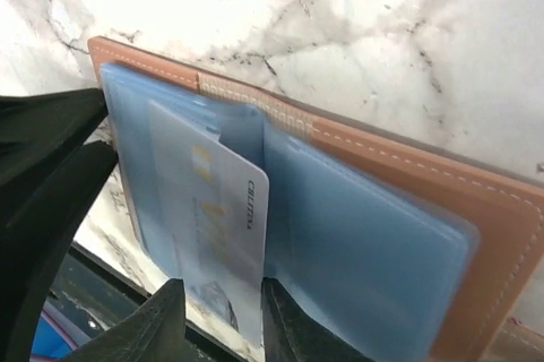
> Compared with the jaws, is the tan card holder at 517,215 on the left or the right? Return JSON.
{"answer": "right"}
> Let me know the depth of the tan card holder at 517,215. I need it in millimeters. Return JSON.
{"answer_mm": 95}
